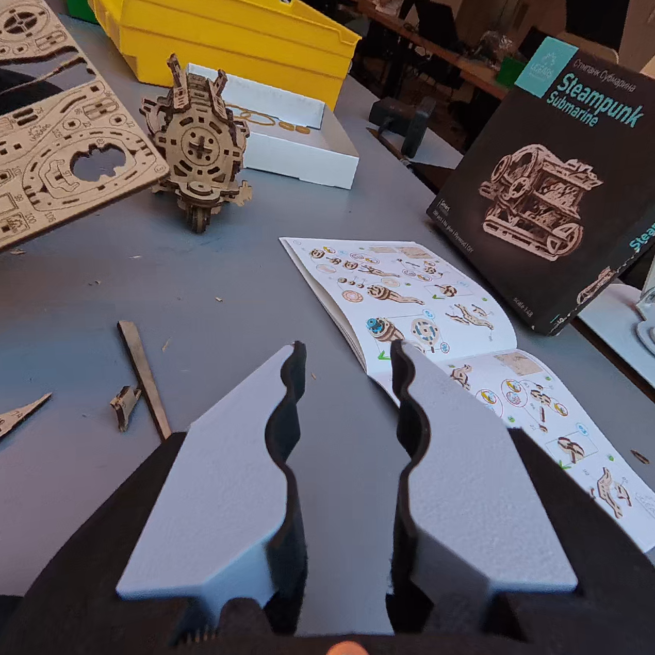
Work out how far the thin strip near (x=144, y=378) is from the camera's viewpoint. [cm] Return JSON. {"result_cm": 20.4}
Estimate the distance from the camera to the partly built wooden model near (x=197, y=142). [cm] Return JSON. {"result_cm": 30.1}
Is it pixel (x=442, y=329) or pixel (x=28, y=178) that's farther from the camera? Return JSON. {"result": "pixel (x=442, y=329)"}
Pixel (x=539, y=566) — depth in cm? Return JSON. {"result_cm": 5.9}
Depth of the dark kit box near (x=572, y=185) from the viewer in cm? Return JSON. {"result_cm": 32.4}
What's the camera depth reading for pixel (x=560, y=252) in cm? Return JSON. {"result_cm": 32.0}
Depth estimate for pixel (x=344, y=12), please. [cm] Return JSON. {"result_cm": 404.7}
